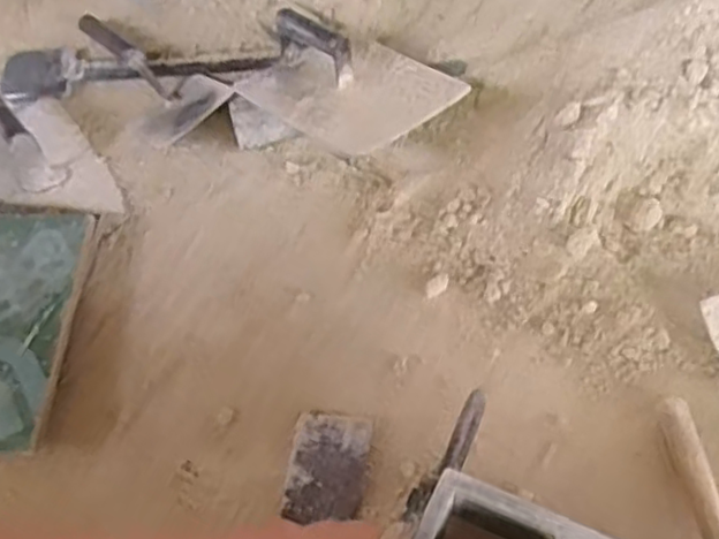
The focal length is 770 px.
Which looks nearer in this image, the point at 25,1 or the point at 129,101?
the point at 129,101

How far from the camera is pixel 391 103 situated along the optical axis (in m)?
0.793

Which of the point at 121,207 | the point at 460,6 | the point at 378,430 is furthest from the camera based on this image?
the point at 460,6

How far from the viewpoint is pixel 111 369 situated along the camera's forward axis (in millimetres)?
756

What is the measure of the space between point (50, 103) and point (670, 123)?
2.331ft

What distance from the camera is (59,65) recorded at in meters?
0.961

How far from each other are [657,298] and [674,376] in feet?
0.251

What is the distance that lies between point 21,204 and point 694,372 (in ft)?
2.336

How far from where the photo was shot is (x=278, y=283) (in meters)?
0.790

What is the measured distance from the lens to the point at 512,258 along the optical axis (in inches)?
30.04

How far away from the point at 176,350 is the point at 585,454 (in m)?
0.399

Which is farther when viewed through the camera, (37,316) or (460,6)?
(460,6)

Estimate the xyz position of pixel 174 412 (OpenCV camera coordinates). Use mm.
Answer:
(-173, 135, 727)

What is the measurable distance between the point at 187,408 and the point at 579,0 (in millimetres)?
633

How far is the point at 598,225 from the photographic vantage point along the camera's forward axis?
30.35 inches

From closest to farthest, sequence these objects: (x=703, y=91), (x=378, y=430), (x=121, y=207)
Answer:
(x=378, y=430) → (x=703, y=91) → (x=121, y=207)

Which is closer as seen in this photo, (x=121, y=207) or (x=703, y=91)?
(x=703, y=91)

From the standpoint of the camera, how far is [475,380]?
719mm

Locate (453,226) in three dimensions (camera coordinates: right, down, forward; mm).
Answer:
(97, -44, 790)

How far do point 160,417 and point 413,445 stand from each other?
0.780ft

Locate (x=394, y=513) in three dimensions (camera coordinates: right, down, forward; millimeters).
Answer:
(30, 210, 661)

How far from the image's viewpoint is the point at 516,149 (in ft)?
2.634

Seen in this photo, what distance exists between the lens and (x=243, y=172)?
87.1cm
